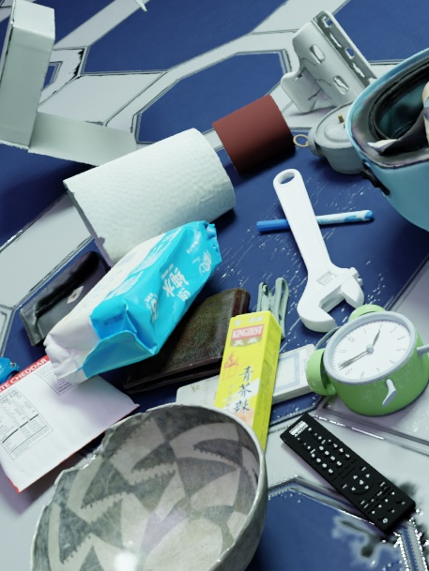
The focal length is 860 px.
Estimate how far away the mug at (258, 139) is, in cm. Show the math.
Edge pixels: (225, 150), (285, 119)
Real size across the line of sight ≈ 8.7 cm
Size in the image = sqrt((285 - 225)^2 + (150 - 119)^2) = 68 px
Depth = focal length * real size / size in the image = 860 * 8.7 / 68 = 110.0 cm
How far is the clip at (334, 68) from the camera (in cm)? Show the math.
Edge pixels: (297, 31), (351, 102)
Real size across the line of sight ≈ 11.6 cm
Size in the image = sqrt((351 - 297)^2 + (102 - 31)^2) = 89 px
Depth = focal length * real size / size in the image = 860 * 11.6 / 89 = 112.1 cm
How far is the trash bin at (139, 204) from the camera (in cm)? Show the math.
Edge pixels: (85, 224), (223, 165)
Real size across the line of sight ≈ 17.4 cm
Size in the image = sqrt((223 - 85)^2 + (224 - 165)^2) = 150 px
Depth = focal length * real size / size in the image = 860 * 17.4 / 150 = 99.8 cm
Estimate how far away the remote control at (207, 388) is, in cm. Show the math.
Edge pixels: (176, 398), (314, 352)
Real size across the line of sight ≈ 12.8 cm
Size in the image = sqrt((314 - 176)^2 + (398 - 352)^2) = 145 px
Depth = focal length * real size / size in the image = 860 * 12.8 / 145 = 75.9 cm
